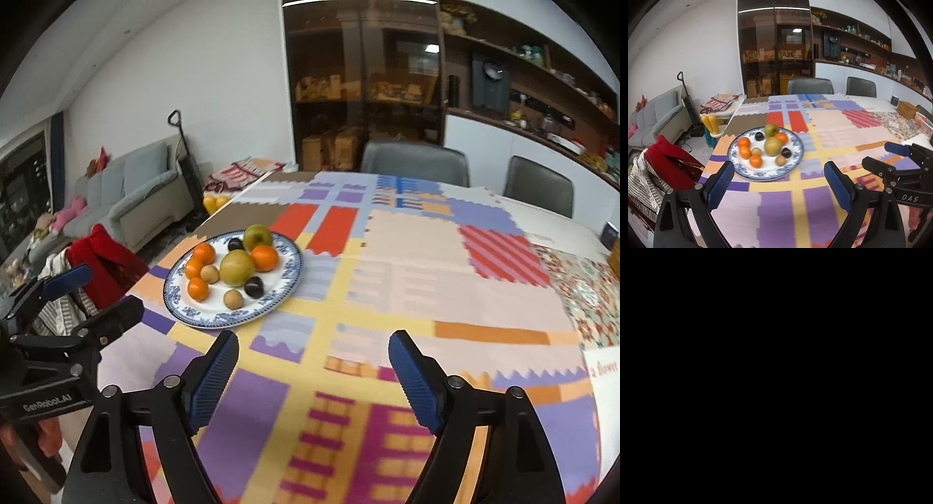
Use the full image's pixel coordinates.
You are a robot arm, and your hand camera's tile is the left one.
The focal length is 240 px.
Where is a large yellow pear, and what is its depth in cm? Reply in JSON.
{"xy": [237, 267], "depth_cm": 29.7}
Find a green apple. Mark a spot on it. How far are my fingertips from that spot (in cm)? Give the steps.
Where the fingertips would meet: at (315, 333), depth ≈ 12.9 cm
Green apple: at (256, 237), depth ≈ 35.2 cm
Ahead = object depth - fingertip depth = 35.2 - 12.9 = 22.3 cm
Right of the fingertips ≈ -8.7 cm
Down from the fingertips ≈ -8.2 cm
Distance = sqrt(ahead^2 + right^2 + down^2) = sqrt(22.3^2 + (-8.7)^2 + (-8.2)^2) = 25.3 cm
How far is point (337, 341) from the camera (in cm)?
25.0
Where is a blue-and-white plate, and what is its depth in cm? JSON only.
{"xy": [289, 285], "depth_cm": 30.5}
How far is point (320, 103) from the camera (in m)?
1.161
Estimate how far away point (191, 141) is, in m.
1.713
